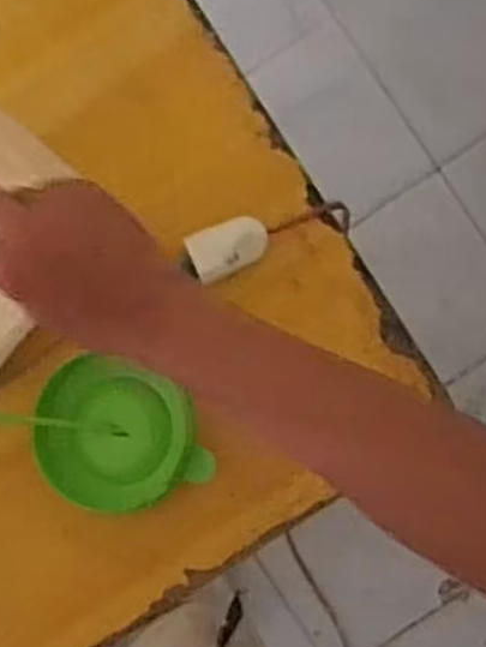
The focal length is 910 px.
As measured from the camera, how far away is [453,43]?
156.2cm

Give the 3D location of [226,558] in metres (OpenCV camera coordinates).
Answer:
(-0.014, 0.197, 0.742)

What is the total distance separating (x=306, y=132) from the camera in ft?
5.065

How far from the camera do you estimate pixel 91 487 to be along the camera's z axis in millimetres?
724

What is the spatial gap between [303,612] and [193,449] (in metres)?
0.155

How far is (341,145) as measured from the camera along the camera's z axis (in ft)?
5.021

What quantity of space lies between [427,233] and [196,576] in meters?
0.933

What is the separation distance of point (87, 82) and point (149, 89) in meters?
0.052

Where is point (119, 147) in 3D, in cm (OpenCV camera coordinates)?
(-10.3, -14.2, 78.8)

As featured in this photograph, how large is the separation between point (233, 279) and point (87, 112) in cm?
18.6

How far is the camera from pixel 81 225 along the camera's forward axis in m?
0.478

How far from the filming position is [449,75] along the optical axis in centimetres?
157.0

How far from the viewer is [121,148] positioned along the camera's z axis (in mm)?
789

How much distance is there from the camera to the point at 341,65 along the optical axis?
1.502 m

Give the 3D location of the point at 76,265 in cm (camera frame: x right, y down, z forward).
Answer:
(-8.7, -2.8, 48.1)

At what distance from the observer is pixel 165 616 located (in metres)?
0.729
